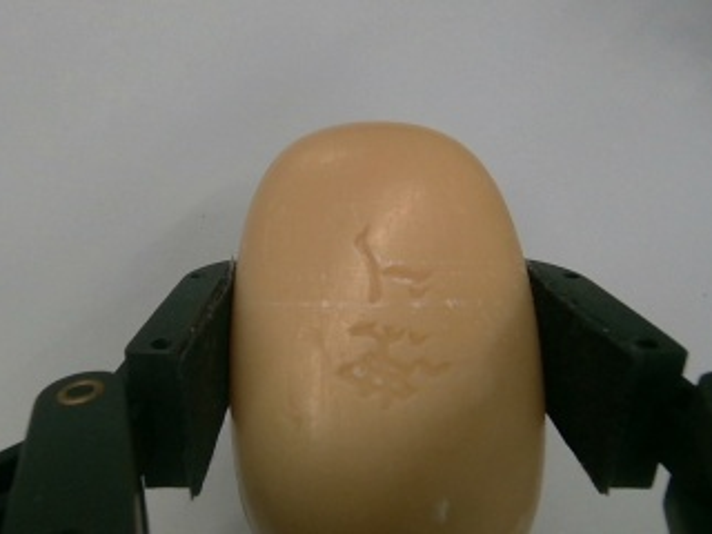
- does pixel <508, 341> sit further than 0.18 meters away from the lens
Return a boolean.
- false
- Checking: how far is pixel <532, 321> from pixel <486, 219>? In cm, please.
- approximately 2.0 centimeters
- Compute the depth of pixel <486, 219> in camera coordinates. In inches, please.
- approximately 3.4 inches
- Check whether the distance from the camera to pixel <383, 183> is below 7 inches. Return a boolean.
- true
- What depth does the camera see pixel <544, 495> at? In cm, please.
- approximately 14.0 centimeters
